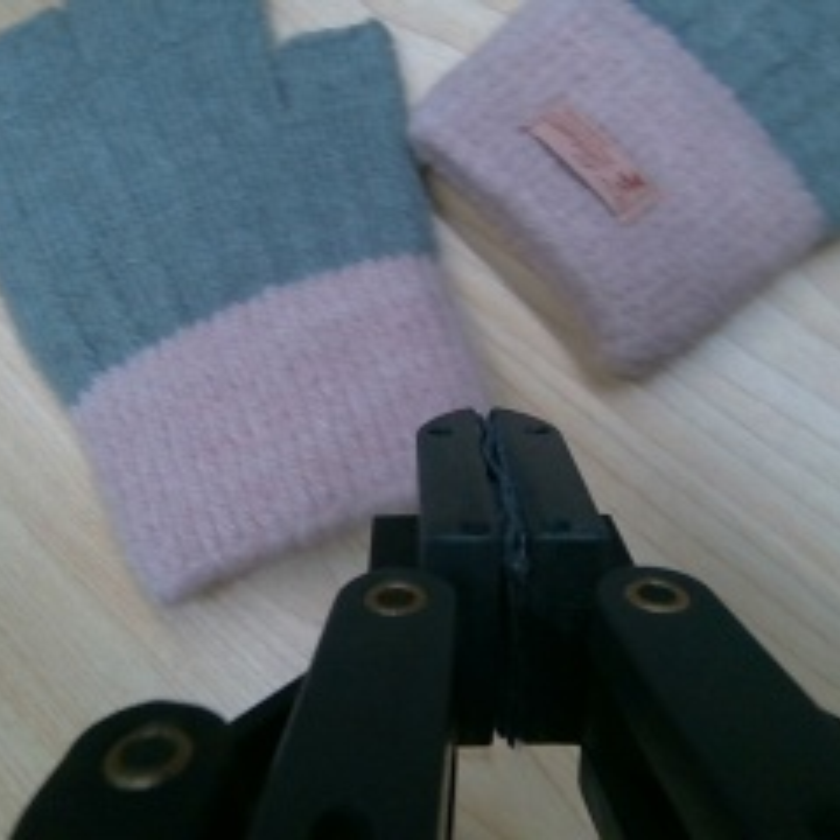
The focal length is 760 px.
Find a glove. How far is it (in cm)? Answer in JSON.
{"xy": [176, 166], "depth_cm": 17.2}
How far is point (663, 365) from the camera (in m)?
0.162
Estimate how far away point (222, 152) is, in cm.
17.1
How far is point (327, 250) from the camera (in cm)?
16.6
